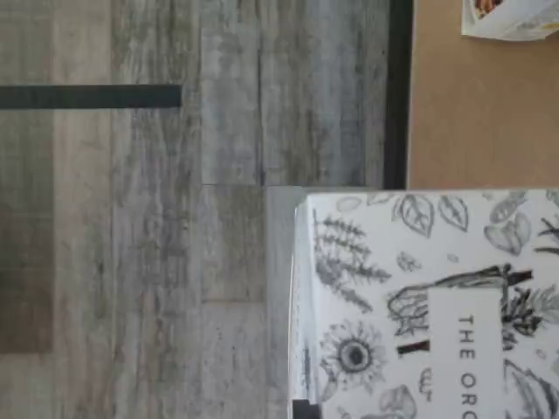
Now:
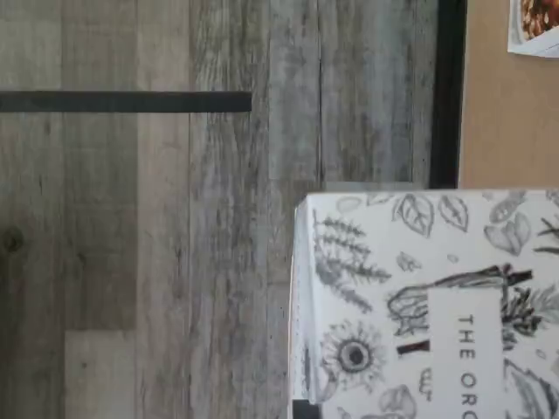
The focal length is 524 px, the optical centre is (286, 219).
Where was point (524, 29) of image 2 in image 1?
[476, 6]
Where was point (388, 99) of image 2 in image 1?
[336, 93]
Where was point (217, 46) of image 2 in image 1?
[142, 34]
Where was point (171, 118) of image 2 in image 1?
[91, 115]
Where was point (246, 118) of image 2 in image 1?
[176, 114]
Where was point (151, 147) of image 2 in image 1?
[68, 148]
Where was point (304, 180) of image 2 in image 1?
[242, 184]
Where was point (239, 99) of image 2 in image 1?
[168, 94]
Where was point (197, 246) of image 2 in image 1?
[122, 259]
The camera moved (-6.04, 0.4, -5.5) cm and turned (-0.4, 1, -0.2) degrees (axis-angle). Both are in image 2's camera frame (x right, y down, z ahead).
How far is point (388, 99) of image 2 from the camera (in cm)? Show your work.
Same point in image 1: (336, 93)
Lens distortion: small
With the camera's turn undone = (336, 93) rotated by (0.4, -1, 0.2) degrees = (327, 89)
Shift in x = 327 - 388 = -61 px
Pixels from centre = 327 - 286 = 41 px
Depth = (focal length * move right - pixels from centre * move ahead) / shift = (524 * (-6.04) - 41 * (-5.5)) / (-61) = (-3164.96 - (-225.5)) / (-61) = -2939.46 / (-61) = 48.2 cm
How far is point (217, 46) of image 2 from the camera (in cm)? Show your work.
Same point in image 1: (142, 34)
Lens distortion: small
With the camera's turn undone = (142, 34) rotated by (0.4, -1, 0.2) degrees = (132, 28)
Shift in x = 132 - 217 = -85 px
Pixels from centre = 132 - 286 = -154 px
Depth = (focal length * move right - pixels from centre * move ahead) / shift = (524 * (-6.04) - (-154) * (-5.5)) / (-85) = (-3164.96 - 847) / (-85) = -4011.96 / (-85) = 47.2 cm
